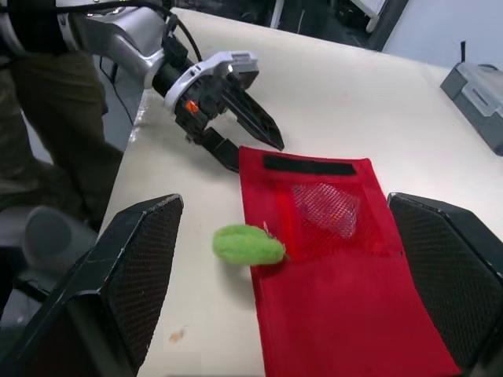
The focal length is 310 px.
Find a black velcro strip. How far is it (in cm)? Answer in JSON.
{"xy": [273, 162], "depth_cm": 38.3}
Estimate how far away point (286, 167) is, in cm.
38.2
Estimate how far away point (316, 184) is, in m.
0.372
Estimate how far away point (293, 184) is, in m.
0.367
